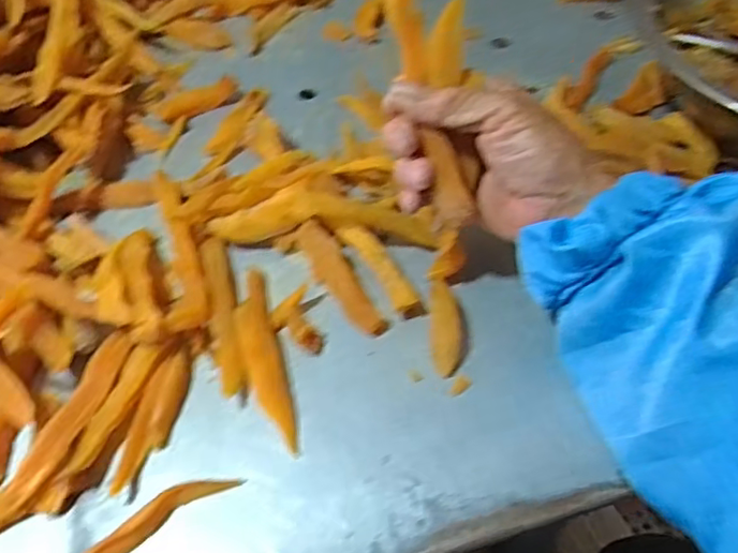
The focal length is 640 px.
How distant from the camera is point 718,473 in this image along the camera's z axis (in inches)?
10.99

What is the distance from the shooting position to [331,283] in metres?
0.386

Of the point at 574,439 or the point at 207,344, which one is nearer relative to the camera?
the point at 574,439

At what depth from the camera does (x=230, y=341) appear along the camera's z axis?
0.361 m

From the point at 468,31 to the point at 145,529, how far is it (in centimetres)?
46.1

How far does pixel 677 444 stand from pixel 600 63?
0.327 meters

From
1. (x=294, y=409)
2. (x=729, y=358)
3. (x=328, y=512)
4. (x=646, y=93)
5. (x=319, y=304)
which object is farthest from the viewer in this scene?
(x=646, y=93)

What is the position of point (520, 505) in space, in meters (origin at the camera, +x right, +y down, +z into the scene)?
(0.071, 0.108, 0.308)

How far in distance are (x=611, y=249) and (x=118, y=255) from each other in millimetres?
284

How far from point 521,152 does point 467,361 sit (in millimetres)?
116

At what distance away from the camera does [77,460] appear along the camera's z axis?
322mm

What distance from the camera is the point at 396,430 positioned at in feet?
1.104

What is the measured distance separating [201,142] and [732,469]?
40.3 centimetres

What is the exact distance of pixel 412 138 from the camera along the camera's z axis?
341 mm

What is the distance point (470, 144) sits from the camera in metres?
0.345

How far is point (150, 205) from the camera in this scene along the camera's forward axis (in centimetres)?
45.1

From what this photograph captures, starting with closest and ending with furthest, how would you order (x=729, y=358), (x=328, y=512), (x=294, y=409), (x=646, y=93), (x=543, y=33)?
(x=729, y=358)
(x=328, y=512)
(x=294, y=409)
(x=646, y=93)
(x=543, y=33)

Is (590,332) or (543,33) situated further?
(543,33)

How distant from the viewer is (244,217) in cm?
40.9

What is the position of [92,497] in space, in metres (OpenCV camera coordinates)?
(-0.143, 0.114, 0.324)

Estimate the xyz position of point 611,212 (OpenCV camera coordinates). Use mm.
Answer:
(112, -29, 304)

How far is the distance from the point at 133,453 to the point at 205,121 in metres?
0.285

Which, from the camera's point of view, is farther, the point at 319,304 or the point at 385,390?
the point at 319,304
